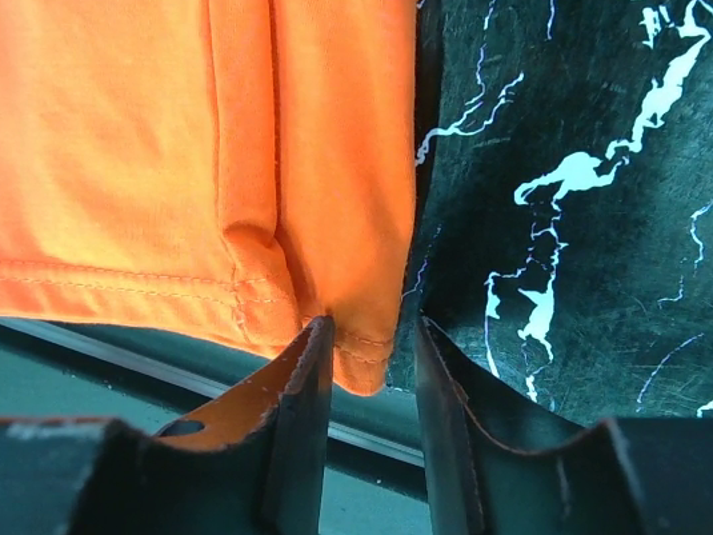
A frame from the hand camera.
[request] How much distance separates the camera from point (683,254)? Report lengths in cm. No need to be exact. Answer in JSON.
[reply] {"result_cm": 12}
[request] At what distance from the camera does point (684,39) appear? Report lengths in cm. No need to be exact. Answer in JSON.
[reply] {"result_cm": 10}
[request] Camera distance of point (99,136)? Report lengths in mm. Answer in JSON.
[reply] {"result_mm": 144}
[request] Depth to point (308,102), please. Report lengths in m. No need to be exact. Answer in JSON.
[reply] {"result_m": 0.12}
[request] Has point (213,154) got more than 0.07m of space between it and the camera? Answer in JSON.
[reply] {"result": true}
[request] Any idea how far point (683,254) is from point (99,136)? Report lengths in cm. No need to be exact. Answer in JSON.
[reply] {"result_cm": 15}
